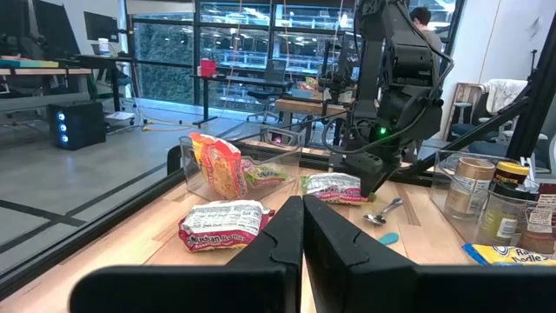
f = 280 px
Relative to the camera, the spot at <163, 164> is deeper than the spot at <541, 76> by 8 feet.
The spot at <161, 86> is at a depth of 16 feet.
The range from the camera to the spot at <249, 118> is 14 feet.
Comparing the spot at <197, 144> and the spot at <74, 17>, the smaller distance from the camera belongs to the spot at <197, 144>.
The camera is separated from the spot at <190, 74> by 15 feet.
